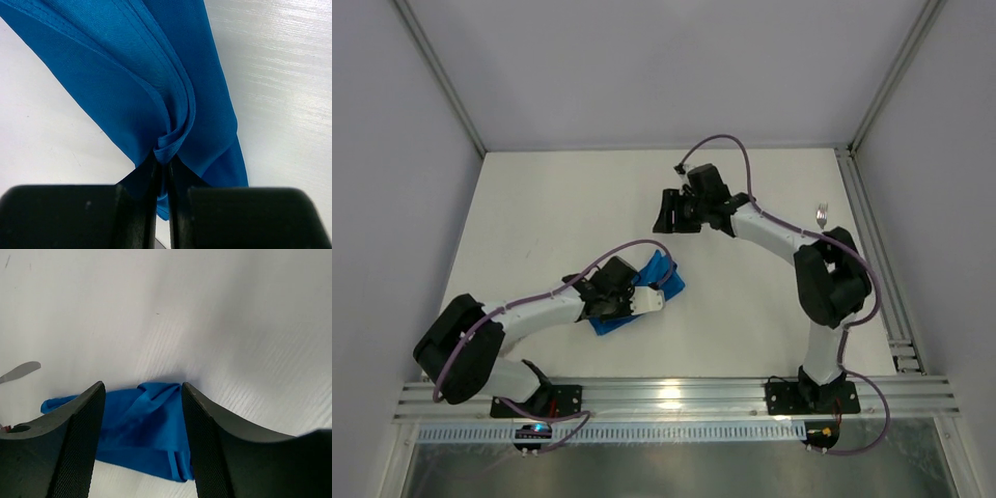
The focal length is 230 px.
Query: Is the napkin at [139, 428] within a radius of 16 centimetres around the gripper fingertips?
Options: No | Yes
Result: Yes
